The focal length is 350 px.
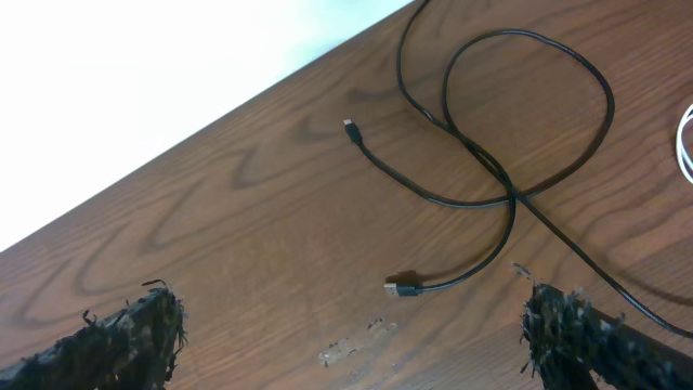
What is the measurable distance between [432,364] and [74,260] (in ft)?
1.47

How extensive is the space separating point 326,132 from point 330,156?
1.19 inches

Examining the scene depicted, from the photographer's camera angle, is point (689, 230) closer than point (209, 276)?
Yes

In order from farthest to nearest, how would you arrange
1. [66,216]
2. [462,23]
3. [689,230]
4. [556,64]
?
[66,216] > [462,23] > [556,64] > [689,230]

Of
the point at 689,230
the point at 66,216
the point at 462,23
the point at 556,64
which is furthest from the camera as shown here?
the point at 66,216

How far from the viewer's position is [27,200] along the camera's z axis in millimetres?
418

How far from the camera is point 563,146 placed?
1.095ft

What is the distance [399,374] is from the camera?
1.041 feet

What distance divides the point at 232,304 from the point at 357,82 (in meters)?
0.28

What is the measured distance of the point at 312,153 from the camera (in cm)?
39.9

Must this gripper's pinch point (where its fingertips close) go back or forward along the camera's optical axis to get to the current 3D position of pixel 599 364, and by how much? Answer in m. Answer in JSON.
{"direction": "back", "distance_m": 0.031}

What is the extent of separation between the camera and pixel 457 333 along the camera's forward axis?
314 mm

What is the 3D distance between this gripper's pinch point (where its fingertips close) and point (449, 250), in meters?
0.26

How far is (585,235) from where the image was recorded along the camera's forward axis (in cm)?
30.9

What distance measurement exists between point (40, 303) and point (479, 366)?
1.696 feet

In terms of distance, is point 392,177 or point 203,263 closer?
point 392,177

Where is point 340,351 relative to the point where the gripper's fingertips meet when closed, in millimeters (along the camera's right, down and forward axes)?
(-2, 116, 240)

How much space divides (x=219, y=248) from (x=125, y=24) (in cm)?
23.4

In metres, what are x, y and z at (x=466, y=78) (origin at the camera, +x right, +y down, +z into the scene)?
(0.132, -0.124, 0.377)

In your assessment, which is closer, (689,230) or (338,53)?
(689,230)

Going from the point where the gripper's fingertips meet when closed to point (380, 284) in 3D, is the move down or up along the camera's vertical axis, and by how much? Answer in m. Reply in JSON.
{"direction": "down", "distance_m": 0.054}

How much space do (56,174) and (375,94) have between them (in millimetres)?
379

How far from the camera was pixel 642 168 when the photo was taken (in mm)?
312

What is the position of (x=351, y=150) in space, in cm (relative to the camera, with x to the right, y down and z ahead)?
(0.9, -4.8, 38.9)

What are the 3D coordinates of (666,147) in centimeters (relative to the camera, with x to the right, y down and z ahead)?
(28.9, -4.1, 31.1)

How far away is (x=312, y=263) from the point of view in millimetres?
365

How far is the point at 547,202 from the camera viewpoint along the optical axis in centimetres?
32.4
